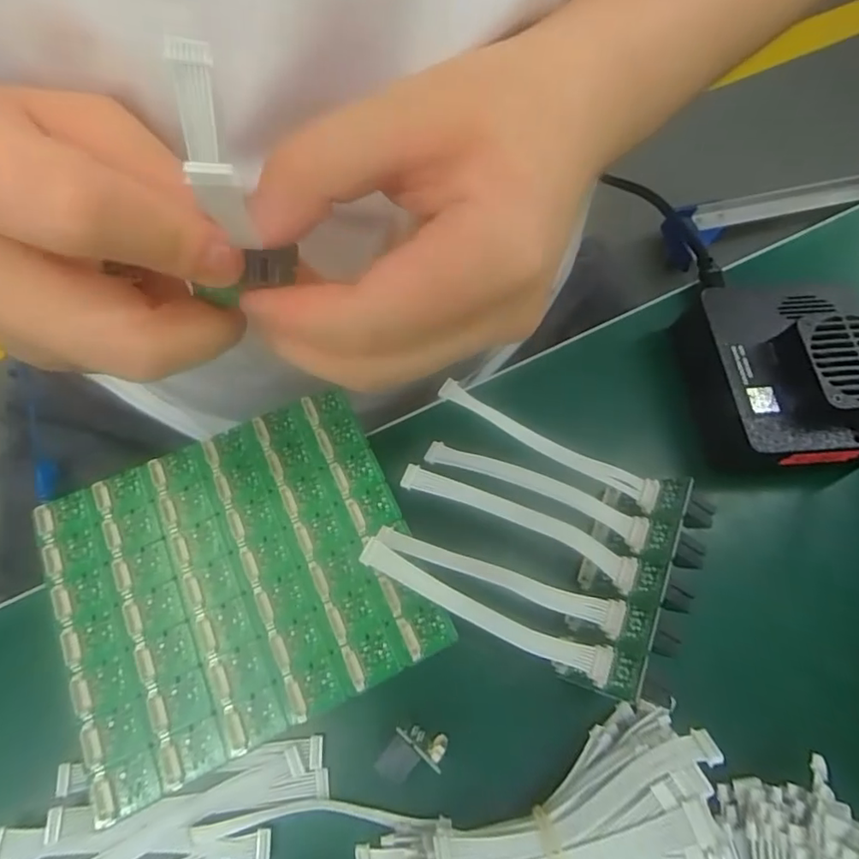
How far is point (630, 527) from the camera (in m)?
0.197
